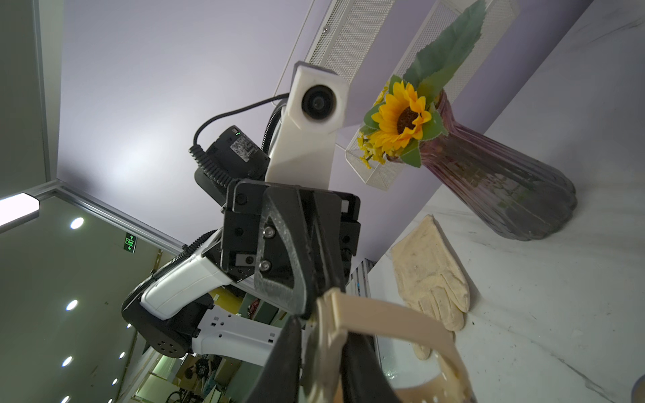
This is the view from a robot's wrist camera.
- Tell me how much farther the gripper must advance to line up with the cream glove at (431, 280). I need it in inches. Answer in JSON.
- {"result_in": 9.6}
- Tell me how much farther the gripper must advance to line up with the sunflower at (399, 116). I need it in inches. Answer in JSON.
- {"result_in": 8.4}
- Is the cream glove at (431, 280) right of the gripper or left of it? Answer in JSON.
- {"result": "right"}
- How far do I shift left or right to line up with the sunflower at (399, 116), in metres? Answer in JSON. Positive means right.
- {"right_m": 0.093}
